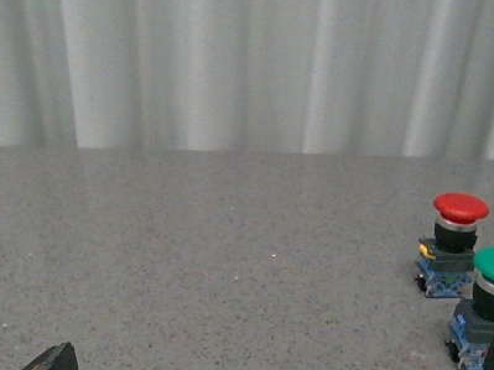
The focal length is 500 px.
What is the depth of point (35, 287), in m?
0.391
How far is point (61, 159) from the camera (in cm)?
66.1
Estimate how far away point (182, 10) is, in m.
0.608
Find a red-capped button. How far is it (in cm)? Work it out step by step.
Position in the image: (459, 207)
Edges: (436, 208), (488, 208)
Apparent size = 488 - 436 = 52 px
Real size ≈ 3.7 cm
Distance = focal length × real size / apparent size = 500 × 3.7 / 52 = 35.6 cm
